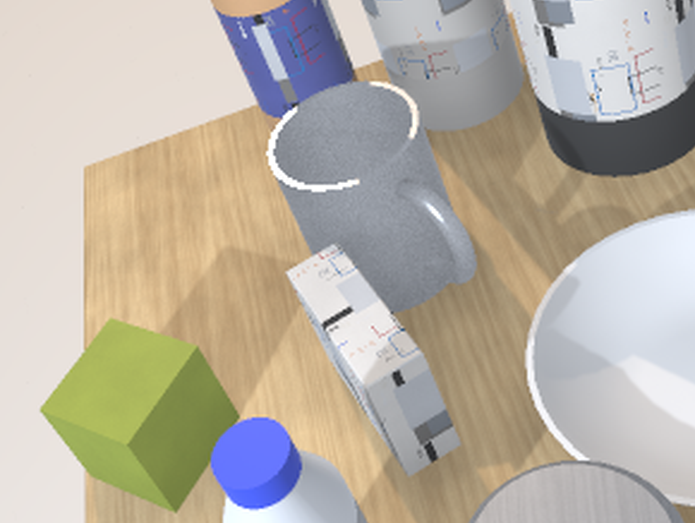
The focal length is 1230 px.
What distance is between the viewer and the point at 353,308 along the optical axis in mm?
549

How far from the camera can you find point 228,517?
0.460 meters

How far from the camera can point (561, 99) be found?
62.5cm

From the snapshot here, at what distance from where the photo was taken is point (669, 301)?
0.578m

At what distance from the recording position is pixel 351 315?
0.547m
